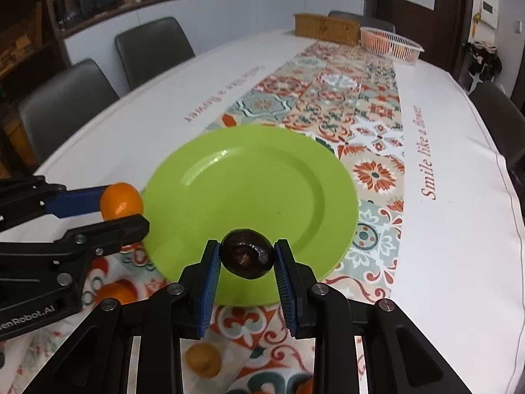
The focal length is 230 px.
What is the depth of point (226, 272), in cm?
17.6
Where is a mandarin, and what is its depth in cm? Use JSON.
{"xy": [121, 201], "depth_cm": 13.0}
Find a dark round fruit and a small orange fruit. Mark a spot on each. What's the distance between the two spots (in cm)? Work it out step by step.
Dark round fruit: pixel (247, 254), depth ≈ 11.2 cm
Small orange fruit: pixel (203, 359), depth ≈ 12.2 cm
Difference in the image plane ≈ 9.0 cm
Depth difference = 12.2 - 11.2 = 1.0 cm
Distance = sqrt(difference in the image plane^2 + depth difference^2) = sqrt(9.0^2 + 1.0^2) = 9.1 cm
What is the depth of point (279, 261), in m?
0.105
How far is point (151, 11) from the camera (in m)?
0.819
